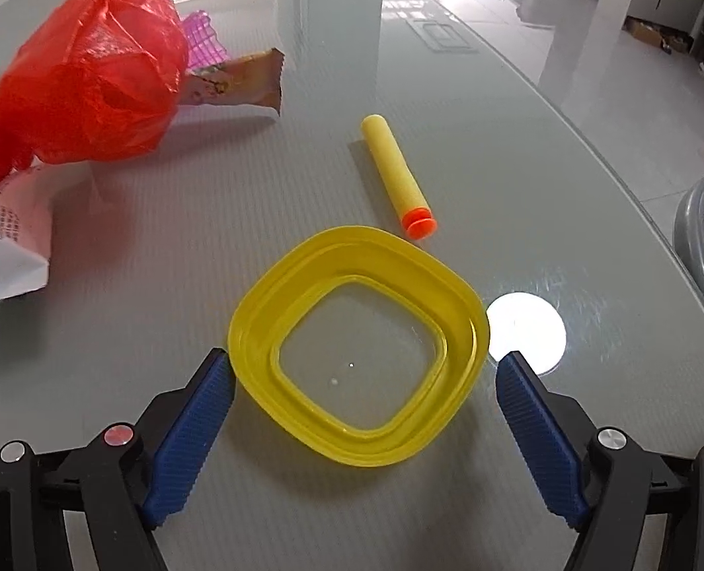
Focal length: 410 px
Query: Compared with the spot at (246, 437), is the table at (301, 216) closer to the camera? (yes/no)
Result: No.
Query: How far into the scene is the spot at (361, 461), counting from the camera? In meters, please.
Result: 0.113 meters from the camera.
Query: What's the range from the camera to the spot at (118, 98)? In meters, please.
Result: Approximately 0.103 meters.
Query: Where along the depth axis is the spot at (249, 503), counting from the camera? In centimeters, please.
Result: About 11.1 centimeters from the camera.
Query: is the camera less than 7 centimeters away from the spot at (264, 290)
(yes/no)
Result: No.
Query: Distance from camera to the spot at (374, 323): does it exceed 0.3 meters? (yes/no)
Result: No.
